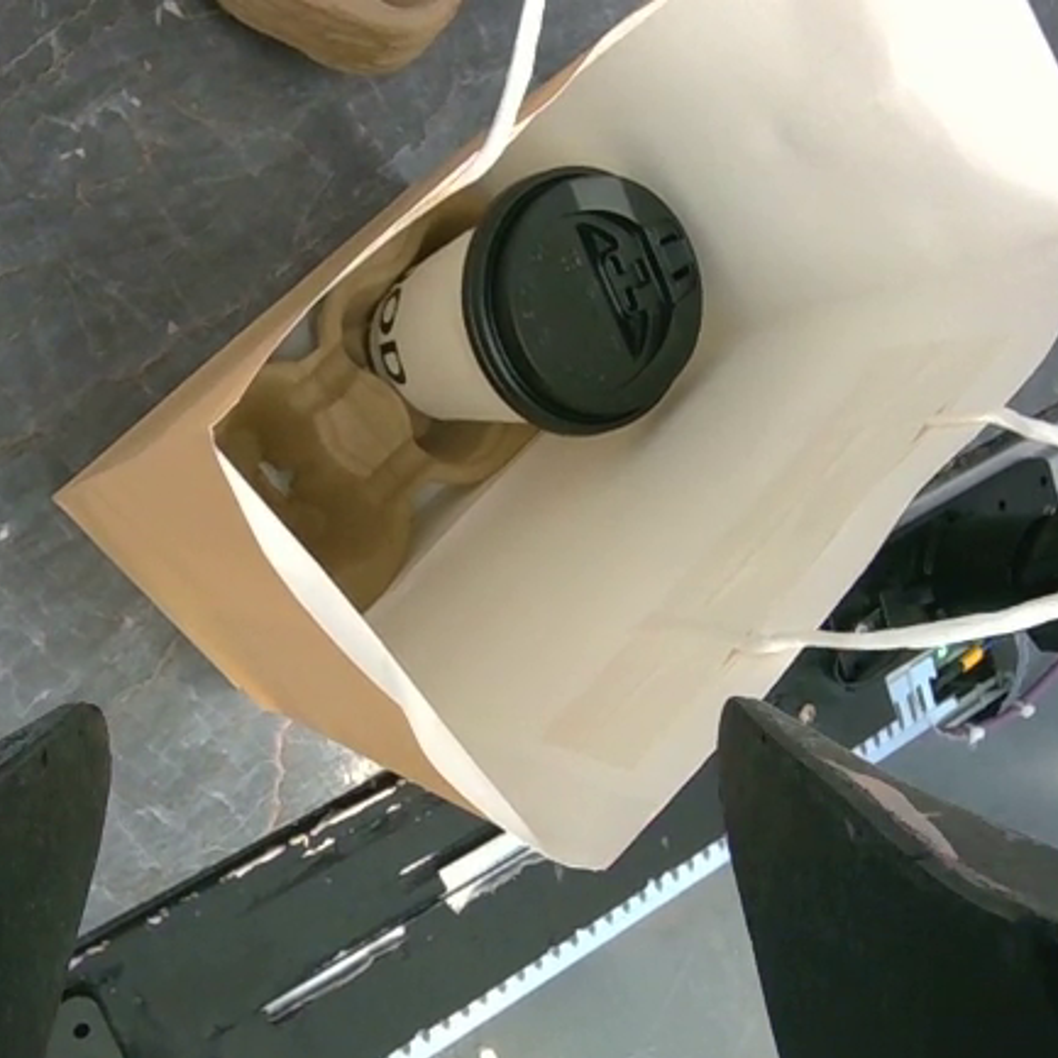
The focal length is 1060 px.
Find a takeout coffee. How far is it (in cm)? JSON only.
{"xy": [538, 328], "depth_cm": 34.3}
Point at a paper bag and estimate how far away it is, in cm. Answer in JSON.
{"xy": [856, 135], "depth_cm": 28.7}
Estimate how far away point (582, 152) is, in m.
0.35
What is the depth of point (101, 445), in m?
0.42
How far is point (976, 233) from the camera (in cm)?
28.2
